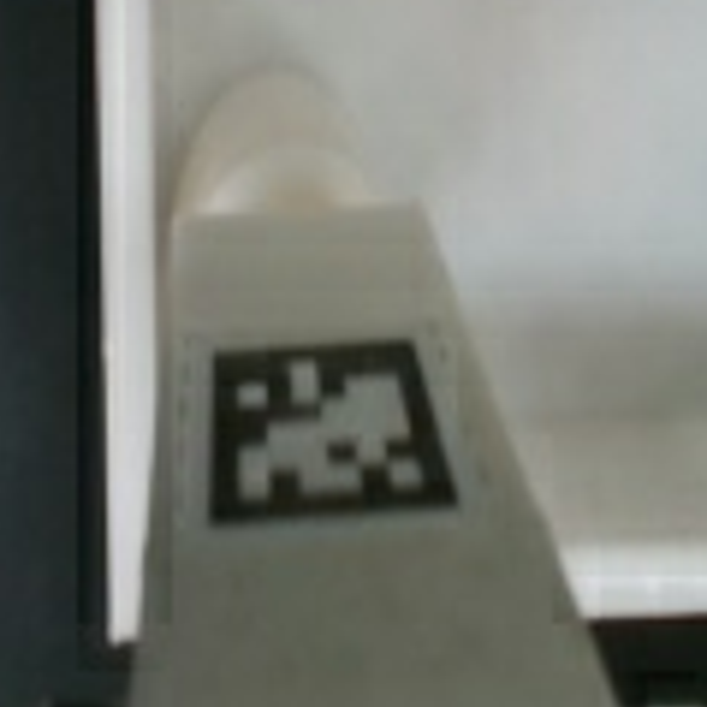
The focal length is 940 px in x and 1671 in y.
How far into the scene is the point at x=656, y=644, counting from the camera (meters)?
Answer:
0.187
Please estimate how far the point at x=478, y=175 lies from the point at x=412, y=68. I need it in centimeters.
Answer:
1.5
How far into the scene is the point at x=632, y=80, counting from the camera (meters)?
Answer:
0.157
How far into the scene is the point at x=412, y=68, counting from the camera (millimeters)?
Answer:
150
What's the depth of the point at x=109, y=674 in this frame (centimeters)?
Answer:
17.0
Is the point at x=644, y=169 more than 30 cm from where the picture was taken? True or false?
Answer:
false
